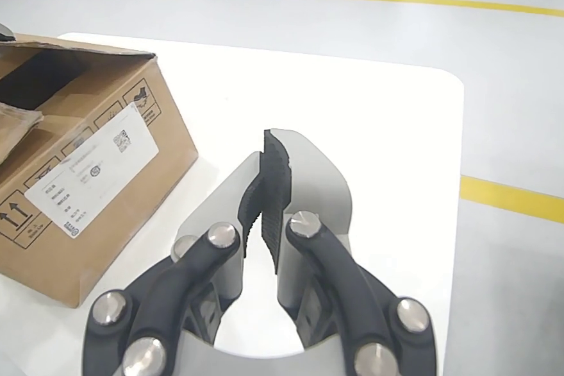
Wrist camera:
Question: Can you estimate how far the cardboard box seen at [35, 173] is from the white label seen at [77, 187] (millimetres)?
Answer: approx. 44 millimeters

Question: how long the white label seen at [77, 187] is (millimetres)?
Answer: approx. 129 millimeters

Question: Identify the one closer to the camera: the cardboard box seen at [35, 173] or the white label seen at [77, 187].
Answer: the cardboard box

